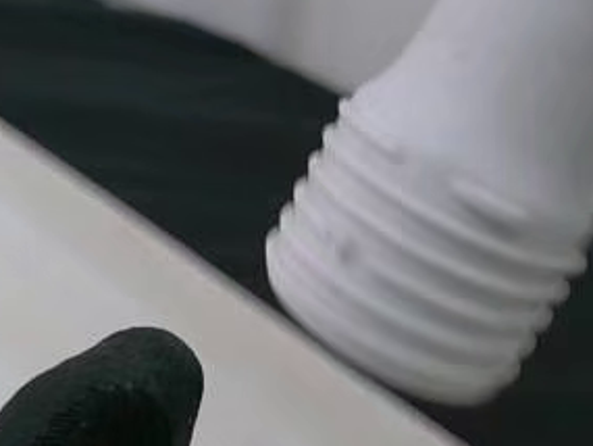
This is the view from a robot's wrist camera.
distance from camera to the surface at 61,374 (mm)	86
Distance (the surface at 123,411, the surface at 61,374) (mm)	10
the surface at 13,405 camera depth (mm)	81
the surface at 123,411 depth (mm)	79
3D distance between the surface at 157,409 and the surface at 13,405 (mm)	13
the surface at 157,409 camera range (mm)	84
